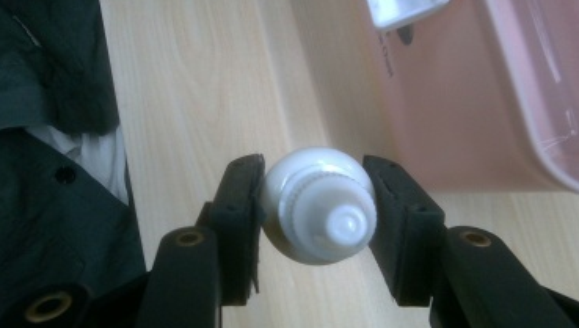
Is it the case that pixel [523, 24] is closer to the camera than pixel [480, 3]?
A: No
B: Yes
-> A
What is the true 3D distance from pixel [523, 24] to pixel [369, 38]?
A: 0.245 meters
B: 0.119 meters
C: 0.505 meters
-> B
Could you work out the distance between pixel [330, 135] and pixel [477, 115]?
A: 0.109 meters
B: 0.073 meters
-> A
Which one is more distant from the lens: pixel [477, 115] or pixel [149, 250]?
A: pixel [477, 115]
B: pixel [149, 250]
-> B
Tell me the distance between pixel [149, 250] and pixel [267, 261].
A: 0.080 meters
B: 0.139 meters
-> A
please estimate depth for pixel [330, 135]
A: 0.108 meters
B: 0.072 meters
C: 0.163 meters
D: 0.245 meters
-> D
